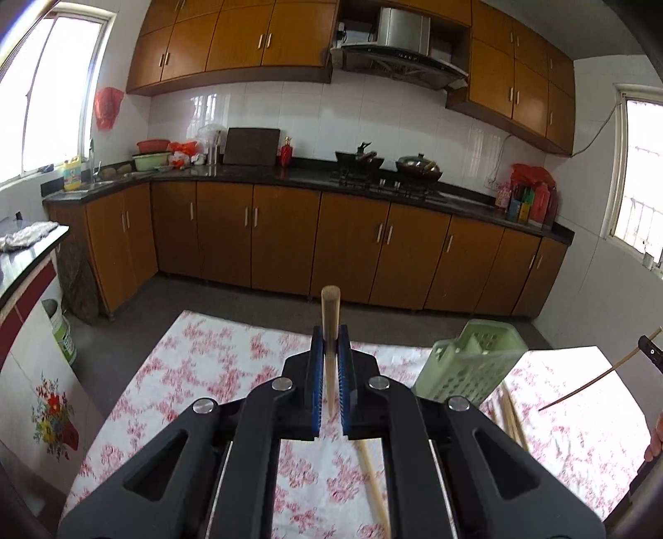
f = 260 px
Say how far the pale green perforated holder located at 468,368 is from the counter located at 199,373. In m, please.
0.37 m

What is the Euclidean distance between the spot at 486,173 and the spot at 346,129 (m)?
1.16 m

what is distance of the spot at 346,129 to the camera
In m, please.
1.61 m

From this vantage point, how far off is the spot at 434,185 (m)?
1.75 m

Is the camera more than 2 m away from the spot at 125,351? True or false?
False

How far is the pale green perforated holder located at 468,368 from where the picture was taken (m)?
0.26 m

Quick one: depth of the spot at 486,173 (m)?
1.67 m

Do you think the counter located at 199,373 or the spot at 464,209 is closer to the camera?
The counter located at 199,373

